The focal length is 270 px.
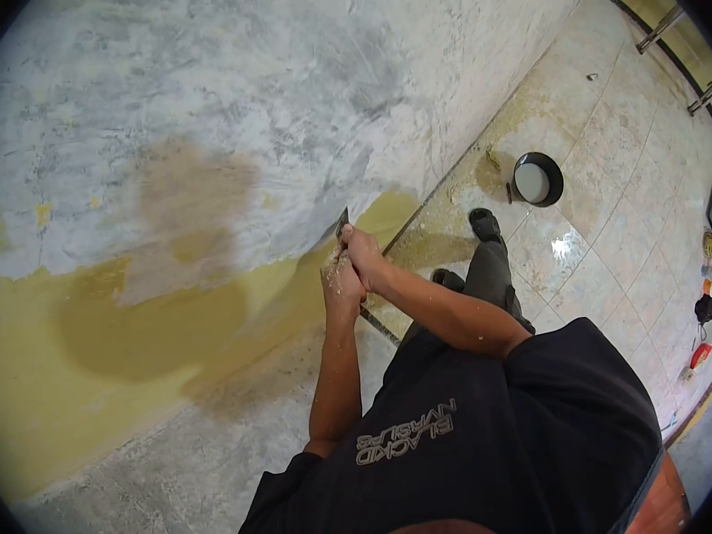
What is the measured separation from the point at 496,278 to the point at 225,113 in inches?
25.78

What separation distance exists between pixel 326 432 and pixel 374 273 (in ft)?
0.85

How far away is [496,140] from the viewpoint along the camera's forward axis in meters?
1.10

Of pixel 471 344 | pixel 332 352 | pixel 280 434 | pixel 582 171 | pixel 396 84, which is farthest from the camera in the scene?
pixel 582 171

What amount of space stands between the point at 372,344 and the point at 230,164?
1112mm

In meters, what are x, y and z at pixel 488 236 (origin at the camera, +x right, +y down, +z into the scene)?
(0.610, -0.141, 1.149)

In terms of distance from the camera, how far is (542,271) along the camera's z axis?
1.12 metres

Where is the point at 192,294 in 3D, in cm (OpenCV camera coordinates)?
(-20.0, 3.4, 28.9)

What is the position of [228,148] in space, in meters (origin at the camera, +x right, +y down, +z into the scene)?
(-0.102, -0.096, 0.188)

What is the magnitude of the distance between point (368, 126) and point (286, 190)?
0.466ft

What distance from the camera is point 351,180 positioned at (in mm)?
432

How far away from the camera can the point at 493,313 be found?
0.34 meters

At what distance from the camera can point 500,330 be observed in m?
0.33

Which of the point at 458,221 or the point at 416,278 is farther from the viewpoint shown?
the point at 458,221

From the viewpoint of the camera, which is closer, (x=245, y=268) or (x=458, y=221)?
(x=245, y=268)

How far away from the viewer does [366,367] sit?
1.05 meters

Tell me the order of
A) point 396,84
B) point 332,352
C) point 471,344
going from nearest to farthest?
point 396,84 → point 471,344 → point 332,352

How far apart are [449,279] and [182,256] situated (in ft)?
3.97

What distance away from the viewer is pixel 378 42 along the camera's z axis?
0.21 m

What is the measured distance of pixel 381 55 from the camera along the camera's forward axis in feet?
0.75

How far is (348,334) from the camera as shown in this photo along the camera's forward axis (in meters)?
0.39

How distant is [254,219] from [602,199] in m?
1.56

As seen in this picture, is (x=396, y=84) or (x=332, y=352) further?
(x=332, y=352)
